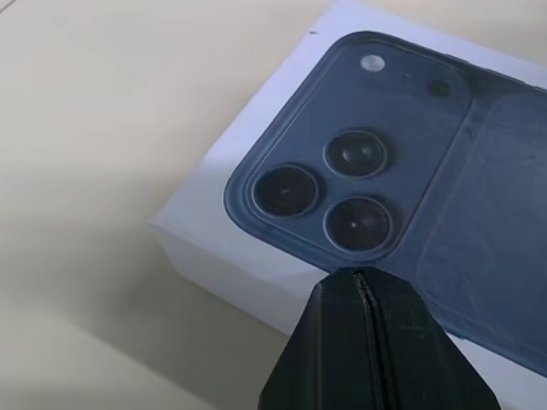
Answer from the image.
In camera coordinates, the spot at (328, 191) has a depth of 4.5 inches.
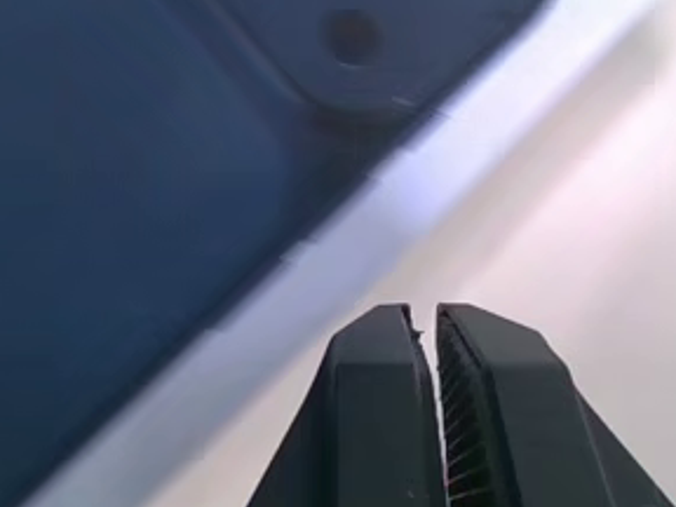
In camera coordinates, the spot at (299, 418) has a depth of 3.1 inches.
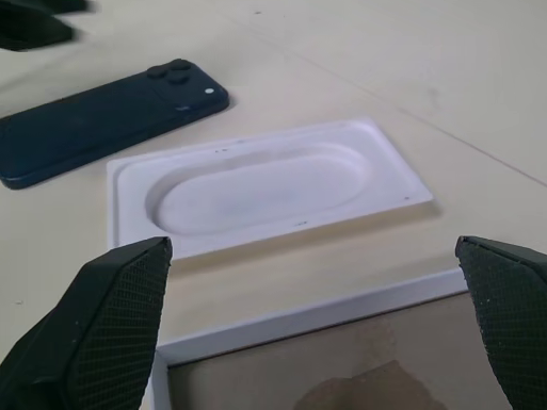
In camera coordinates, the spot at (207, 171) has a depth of 9.9 inches.
